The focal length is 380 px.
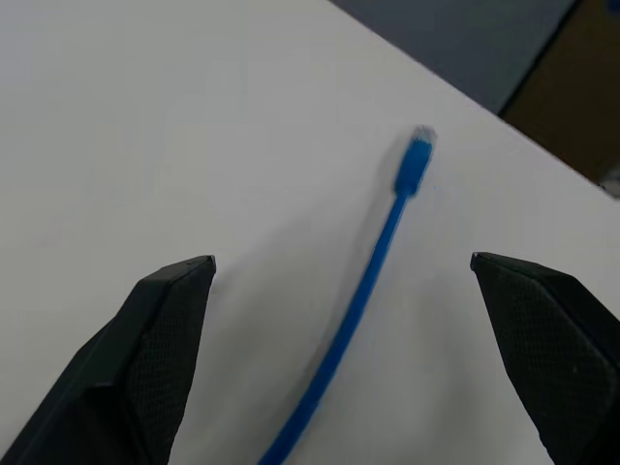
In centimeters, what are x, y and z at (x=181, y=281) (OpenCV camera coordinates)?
(-2.6, 1.0, 7.9)

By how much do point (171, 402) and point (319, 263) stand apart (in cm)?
8.4

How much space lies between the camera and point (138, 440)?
6.0cm

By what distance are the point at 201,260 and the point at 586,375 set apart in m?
0.084

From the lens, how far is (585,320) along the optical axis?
0.065 m

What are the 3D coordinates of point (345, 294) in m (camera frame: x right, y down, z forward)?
(0.015, 0.023, 0.140)

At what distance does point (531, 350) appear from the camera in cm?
7.7

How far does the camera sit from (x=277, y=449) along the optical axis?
10.8 cm

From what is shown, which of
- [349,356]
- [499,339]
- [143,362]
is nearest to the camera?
[143,362]

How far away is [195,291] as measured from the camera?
8.7 cm

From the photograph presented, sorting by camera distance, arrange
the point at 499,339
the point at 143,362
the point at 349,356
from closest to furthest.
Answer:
the point at 143,362, the point at 499,339, the point at 349,356

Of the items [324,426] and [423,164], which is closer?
[324,426]

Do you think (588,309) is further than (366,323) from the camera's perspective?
No

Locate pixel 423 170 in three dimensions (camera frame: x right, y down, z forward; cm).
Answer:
(5.3, -2.8, 16.8)

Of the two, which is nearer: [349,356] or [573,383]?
[573,383]

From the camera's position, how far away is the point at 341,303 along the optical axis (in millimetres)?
138

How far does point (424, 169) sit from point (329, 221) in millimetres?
50

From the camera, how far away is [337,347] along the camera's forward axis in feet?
0.414

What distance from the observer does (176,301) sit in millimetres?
76

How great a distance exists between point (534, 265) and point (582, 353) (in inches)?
1.06

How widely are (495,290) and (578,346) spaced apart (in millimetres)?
29

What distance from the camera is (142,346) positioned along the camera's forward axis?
0.062 m

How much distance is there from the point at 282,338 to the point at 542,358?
7.9 cm
